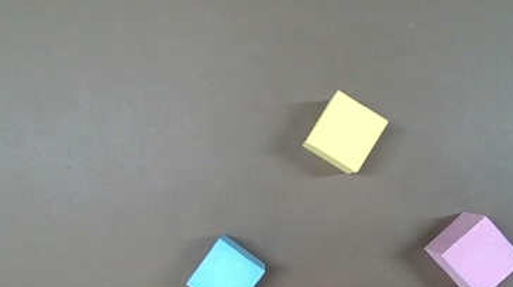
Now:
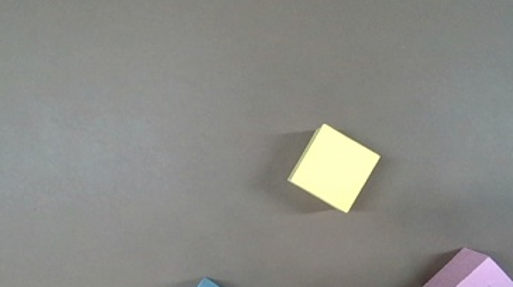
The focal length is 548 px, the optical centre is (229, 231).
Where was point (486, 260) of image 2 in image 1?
[483, 220]
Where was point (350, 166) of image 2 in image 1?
[360, 130]
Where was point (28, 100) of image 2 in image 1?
[66, 67]
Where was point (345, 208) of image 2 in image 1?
[355, 170]
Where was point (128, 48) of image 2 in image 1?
[160, 21]
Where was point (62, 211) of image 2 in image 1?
[94, 170]
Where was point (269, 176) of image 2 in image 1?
[286, 142]
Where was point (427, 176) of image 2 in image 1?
[431, 145]
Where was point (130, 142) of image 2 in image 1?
[158, 108]
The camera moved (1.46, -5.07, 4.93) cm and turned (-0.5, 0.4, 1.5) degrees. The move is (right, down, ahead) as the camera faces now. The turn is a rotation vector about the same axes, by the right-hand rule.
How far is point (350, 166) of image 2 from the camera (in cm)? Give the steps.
Match in image 1: (360, 130)
Lens distortion: small
With the camera's turn undone = (360, 130) rotated by (0.5, -0.4, -1.5) degrees = (353, 122)
Parallax in y = 122 - 166 = -44 px
Pixels from centre = 122 - 231 = -109 px
Depth = (focal length * move down - pixels from centre * move ahead) / parallax = (548 * (-5.07) - (-109) * 4.93) / (-44) = (-2778.36 - (-537.37)) / (-44) = -2240.99 / (-44) = 50.9 cm
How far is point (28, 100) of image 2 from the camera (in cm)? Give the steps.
Match in image 1: (66, 67)
Lens distortion: small
With the camera's turn undone = (66, 67) rotated by (0.5, -0.4, -1.5) degrees = (57, 66)
Parallax in y = 66 - 100 = -34 px
Pixels from centre = 66 - 231 = -165 px
Depth = (focal length * move down - pixels from centre * move ahead) / parallax = (548 * (-5.07) - (-165) * 4.93) / (-34) = (-2778.36 - (-813.45)) / (-34) = -1964.91 / (-34) = 57.8 cm
